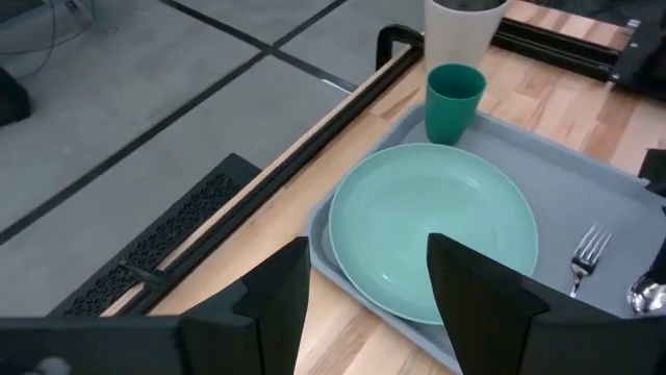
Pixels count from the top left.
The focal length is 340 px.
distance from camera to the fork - 0.416 m.
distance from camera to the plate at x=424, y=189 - 0.479 m.
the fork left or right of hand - Right.
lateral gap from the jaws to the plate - 0.113 m to the right.
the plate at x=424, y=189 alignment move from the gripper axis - 0.113 m to the right and 0.105 m down.
